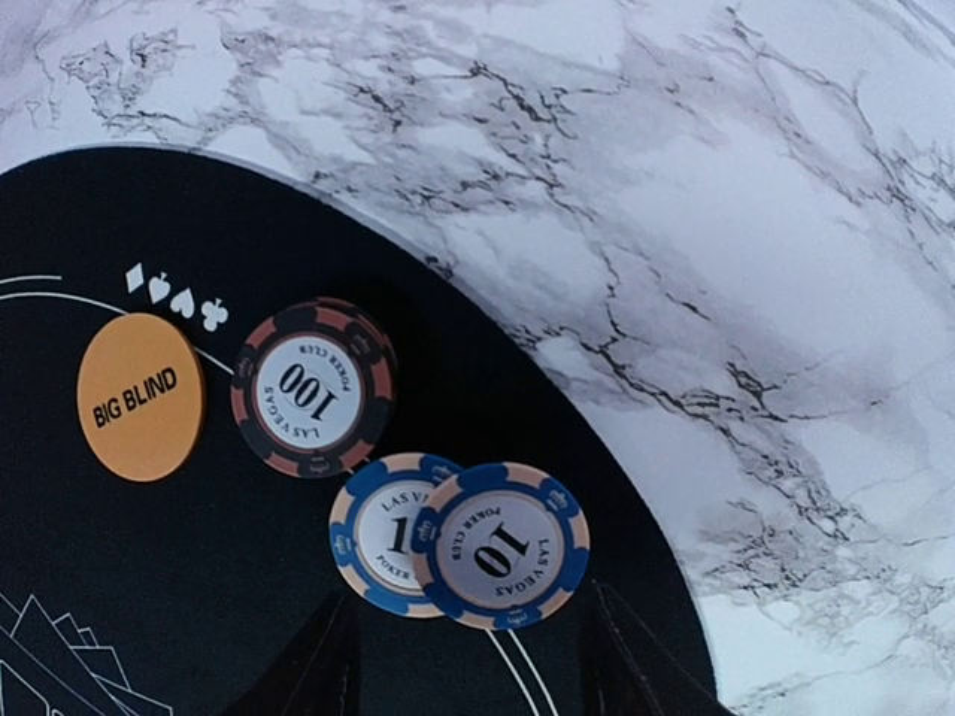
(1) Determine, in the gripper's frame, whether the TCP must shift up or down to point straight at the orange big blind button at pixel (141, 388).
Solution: up
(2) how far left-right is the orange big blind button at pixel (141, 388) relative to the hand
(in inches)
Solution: left: 3.7 inches
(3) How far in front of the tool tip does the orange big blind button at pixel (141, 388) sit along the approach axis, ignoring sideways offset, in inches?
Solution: roughly 1.9 inches
